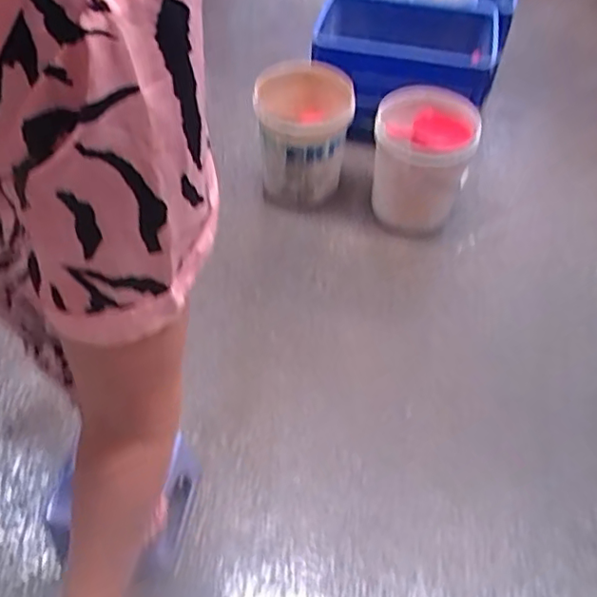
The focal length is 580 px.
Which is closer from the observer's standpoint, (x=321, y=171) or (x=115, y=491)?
(x=115, y=491)

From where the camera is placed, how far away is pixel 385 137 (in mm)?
1651

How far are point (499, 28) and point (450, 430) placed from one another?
4.235 feet

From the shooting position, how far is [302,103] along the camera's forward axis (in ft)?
5.94

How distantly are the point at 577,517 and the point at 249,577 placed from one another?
0.77 metres

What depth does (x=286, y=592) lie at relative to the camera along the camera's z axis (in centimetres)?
120.4

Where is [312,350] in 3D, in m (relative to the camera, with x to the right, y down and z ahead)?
(0.038, 0.143, 1.600)

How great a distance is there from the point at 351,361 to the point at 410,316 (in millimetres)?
233

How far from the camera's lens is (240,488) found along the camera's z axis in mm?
1368

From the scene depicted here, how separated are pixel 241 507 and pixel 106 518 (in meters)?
1.00

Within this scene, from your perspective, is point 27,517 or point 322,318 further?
point 322,318

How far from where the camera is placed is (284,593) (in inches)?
47.38

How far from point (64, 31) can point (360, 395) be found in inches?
57.21

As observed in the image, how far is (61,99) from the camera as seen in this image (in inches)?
7.49

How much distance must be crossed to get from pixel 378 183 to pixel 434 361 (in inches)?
22.36

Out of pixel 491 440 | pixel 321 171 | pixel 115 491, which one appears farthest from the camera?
pixel 321 171

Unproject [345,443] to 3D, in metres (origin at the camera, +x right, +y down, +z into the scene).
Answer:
(0.118, 0.363, 1.453)

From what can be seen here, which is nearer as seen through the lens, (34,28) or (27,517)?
(34,28)

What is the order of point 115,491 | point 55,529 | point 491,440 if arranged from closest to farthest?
point 115,491, point 55,529, point 491,440

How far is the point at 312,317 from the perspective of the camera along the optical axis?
1.66 meters

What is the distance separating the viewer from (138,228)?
238 mm

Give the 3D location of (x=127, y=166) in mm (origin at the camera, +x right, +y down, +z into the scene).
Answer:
(-62, -48, 211)

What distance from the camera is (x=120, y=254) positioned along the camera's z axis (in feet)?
0.81
